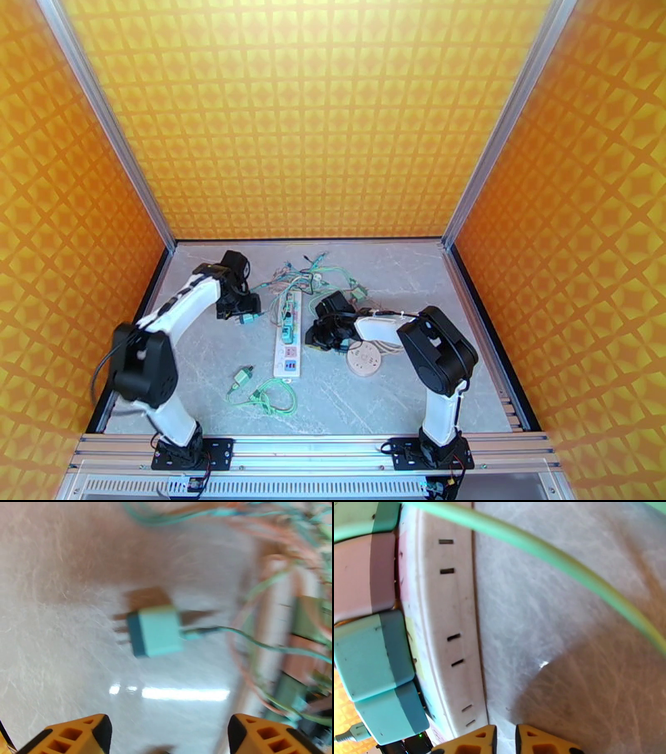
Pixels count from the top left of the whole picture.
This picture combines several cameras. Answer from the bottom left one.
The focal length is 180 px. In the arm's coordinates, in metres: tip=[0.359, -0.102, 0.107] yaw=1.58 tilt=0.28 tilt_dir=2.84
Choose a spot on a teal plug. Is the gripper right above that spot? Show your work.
Teal plug: pixel (157, 631)
Spot straight below the gripper: (160, 662)
Error right in the image ≈ -0.004 m
Error up in the image ≈ 0.038 m
Image right, in the arm's axes = (cos(yaw), sin(yaw)) = (cos(1.58), sin(1.58)) = (-0.009, 1.000)
Image up, in the arm's axes = (-sin(yaw), cos(yaw)) = (-1.000, -0.009)
Move = error right · image right + error up · image up = -0.004 · (-0.009, 1.000) + 0.038 · (-1.000, -0.009) = (-0.038, -0.004) m
Target = tip + move = (0.359, -0.102) + (-0.038, -0.004) = (0.321, -0.106) m
Distance to move = √((-0.038)² + (-0.004)²) = 0.038 m
Lined up (within 0.02 m)? 0.038 ≥ 0.02, so no
